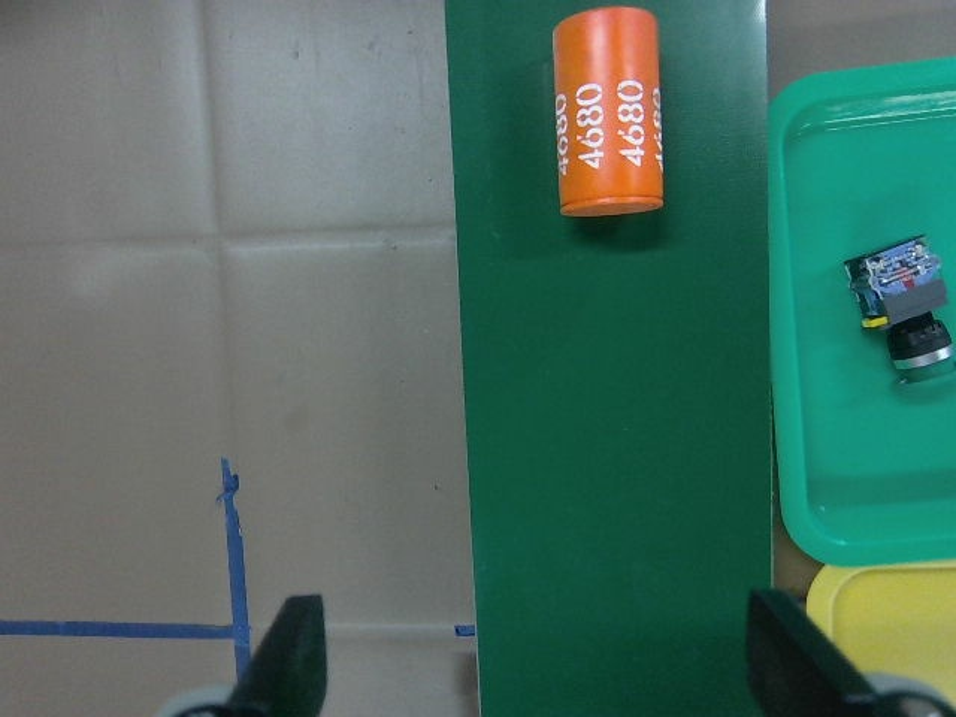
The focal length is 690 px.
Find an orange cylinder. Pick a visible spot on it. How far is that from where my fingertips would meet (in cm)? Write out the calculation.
Where the fingertips would meet: at (533, 613), depth ≈ 16.0 cm
Orange cylinder: at (605, 45), depth ≈ 28.8 cm
Forward = object depth − fingertip depth = 28.8 − 16.0 = 12.8 cm
Right of the fingertips ≈ 3.9 cm
Down from the fingertips ≈ -18.9 cm
Straight-line distance = √(forward² + right² + down²) = √(12.8² + 3.9² + (-18.9)²) = 23.2 cm
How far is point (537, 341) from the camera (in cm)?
33.6
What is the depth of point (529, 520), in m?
0.344
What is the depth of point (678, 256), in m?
0.327
